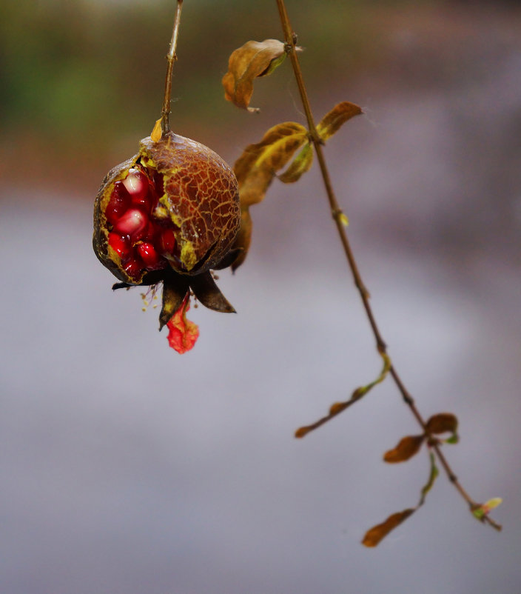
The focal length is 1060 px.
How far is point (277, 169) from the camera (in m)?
0.346
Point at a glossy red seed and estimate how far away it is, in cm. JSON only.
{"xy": [117, 203], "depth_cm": 29.4}
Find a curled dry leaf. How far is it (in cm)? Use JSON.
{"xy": [263, 175], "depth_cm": 34.5}
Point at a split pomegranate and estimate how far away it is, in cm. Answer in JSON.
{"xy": [169, 227], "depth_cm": 29.2}
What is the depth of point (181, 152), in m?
0.293
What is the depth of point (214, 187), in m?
0.293
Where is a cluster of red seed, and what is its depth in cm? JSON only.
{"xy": [139, 223], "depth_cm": 29.2}
